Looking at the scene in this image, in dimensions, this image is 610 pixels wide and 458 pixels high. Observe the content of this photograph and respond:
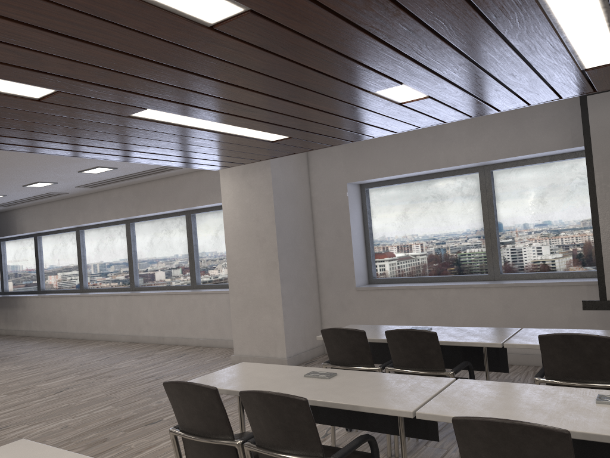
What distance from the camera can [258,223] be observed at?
699 cm

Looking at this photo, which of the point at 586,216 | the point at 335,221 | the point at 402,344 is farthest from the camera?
the point at 335,221

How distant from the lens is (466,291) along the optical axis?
6.31 metres

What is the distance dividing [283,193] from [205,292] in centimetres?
271

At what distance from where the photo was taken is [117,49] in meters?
2.28

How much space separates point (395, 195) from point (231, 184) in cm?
226

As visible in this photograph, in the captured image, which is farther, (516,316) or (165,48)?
(516,316)

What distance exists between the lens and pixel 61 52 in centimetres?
225

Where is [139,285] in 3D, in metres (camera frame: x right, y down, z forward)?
(-3.27, 1.11, 10.44)

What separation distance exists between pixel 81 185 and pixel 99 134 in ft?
19.9

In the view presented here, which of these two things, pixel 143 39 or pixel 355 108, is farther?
pixel 355 108

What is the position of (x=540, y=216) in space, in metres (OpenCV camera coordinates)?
(2.77, -0.15, 6.22)

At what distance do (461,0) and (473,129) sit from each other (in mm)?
4359

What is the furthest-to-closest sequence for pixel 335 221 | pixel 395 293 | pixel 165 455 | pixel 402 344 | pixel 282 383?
pixel 335 221, pixel 395 293, pixel 165 455, pixel 402 344, pixel 282 383

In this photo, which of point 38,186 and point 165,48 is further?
point 38,186

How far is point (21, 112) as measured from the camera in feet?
10.1

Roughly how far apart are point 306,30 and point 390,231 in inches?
208

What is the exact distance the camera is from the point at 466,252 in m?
6.73

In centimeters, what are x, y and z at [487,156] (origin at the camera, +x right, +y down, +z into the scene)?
(212, -84, 613)

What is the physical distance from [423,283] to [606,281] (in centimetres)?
235

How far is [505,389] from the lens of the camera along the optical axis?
256 cm

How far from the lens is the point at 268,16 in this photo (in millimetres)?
2080

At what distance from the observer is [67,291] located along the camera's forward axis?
11789 mm
